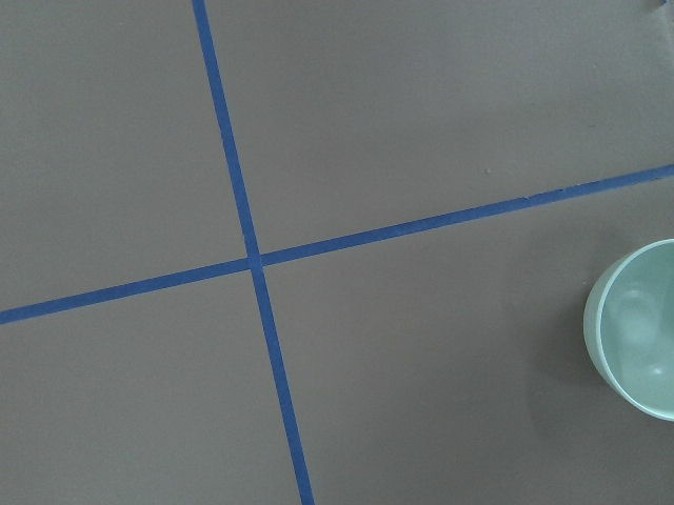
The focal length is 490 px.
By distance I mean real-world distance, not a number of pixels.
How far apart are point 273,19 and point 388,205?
18.4 centimetres

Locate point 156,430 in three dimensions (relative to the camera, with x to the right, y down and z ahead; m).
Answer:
(-0.144, 0.140, 0.390)

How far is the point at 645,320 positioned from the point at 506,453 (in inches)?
6.38

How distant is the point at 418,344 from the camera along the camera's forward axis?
40.5 cm

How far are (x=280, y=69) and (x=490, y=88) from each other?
179 millimetres

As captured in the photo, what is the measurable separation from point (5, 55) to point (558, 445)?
0.559 m

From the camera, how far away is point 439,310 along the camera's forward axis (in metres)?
0.407

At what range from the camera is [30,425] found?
38.5cm

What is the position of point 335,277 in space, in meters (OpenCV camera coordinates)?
(-0.002, 0.018, 0.404)

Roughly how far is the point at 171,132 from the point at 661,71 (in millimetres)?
427

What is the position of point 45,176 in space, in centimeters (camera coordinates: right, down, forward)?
(-23.6, -6.4, 39.5)

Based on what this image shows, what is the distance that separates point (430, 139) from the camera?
41.4cm

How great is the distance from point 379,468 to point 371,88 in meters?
0.315

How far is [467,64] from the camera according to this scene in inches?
16.49

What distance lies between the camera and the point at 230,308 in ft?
1.305

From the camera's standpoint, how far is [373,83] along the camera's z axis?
41.3cm

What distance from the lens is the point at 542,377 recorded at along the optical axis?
409mm

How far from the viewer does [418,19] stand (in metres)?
0.418
